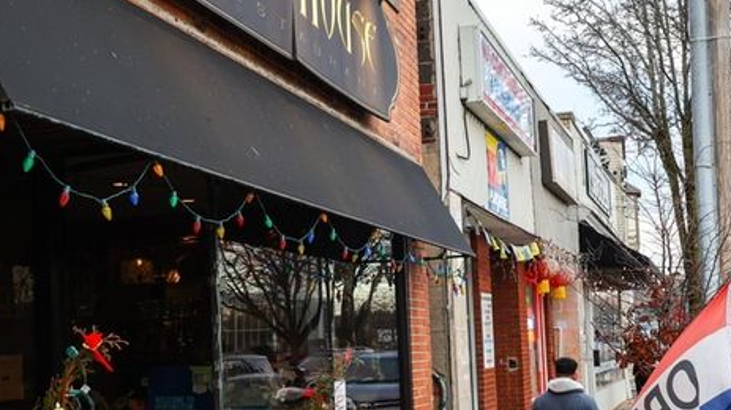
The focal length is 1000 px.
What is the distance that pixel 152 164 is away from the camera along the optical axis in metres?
4.45

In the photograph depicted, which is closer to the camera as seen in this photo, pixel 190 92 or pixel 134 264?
pixel 190 92

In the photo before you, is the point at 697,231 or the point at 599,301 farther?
the point at 599,301

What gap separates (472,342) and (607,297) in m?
13.4

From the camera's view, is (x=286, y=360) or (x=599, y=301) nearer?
(x=286, y=360)

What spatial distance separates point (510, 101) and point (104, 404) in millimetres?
6990

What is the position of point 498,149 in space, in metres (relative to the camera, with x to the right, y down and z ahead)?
(1.62, -0.68, 12.17)

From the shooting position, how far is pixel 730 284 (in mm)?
6091

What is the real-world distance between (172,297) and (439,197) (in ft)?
9.10

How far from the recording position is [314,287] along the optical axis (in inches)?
287

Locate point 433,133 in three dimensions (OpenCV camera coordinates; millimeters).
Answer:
(665, -701, 9787)

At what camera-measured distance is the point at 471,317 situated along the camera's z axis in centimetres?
1255

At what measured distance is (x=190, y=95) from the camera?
4.59m

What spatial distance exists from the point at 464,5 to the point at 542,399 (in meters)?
4.66

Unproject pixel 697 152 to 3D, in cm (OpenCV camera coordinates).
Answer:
(295, -47, 879)

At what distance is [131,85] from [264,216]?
2.24 m

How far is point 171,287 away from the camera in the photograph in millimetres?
7502

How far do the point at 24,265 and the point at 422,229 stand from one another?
2.84 metres

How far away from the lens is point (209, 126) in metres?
4.58

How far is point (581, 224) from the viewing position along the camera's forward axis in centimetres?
1868

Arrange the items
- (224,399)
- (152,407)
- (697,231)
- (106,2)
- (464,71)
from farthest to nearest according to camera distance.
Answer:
(464,71) > (697,231) > (152,407) > (224,399) > (106,2)

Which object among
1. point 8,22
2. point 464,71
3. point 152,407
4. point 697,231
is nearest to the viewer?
point 8,22

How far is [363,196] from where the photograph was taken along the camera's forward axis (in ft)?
21.4
